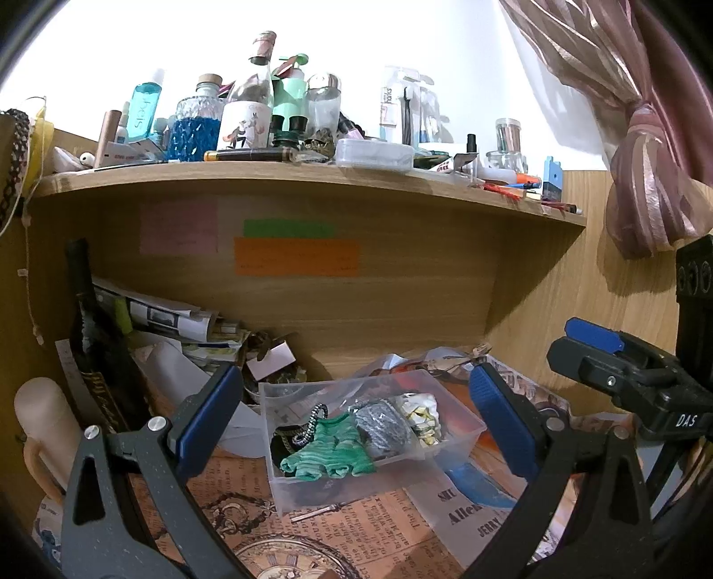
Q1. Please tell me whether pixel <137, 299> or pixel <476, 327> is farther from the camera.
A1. Of the pair pixel <137, 299> and pixel <476, 327>, the one farther out is pixel <476, 327>.

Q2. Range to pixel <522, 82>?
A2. Measured from the camera, pixel <522, 82> is 16 in away.

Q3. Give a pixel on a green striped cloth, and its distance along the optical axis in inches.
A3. <332, 458>, 8 in

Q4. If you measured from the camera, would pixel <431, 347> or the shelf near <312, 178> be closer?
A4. For pixel <431, 347> versus the shelf near <312, 178>, closer to the camera is the shelf near <312, 178>.

